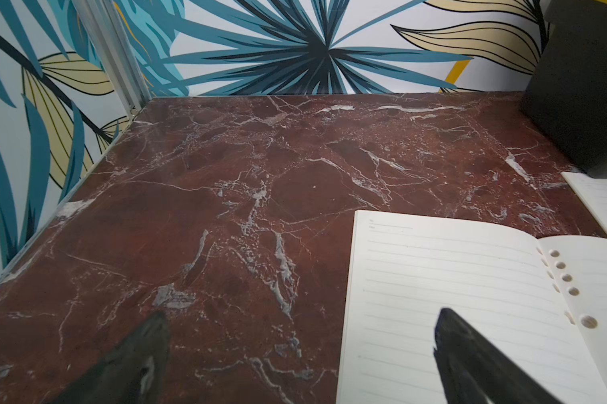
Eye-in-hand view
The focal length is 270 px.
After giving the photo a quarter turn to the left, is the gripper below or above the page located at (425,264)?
below
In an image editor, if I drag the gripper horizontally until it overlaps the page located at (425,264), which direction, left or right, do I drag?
right
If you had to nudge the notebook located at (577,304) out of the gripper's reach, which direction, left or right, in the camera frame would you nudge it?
right
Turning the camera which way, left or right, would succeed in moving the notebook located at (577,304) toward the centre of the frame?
right
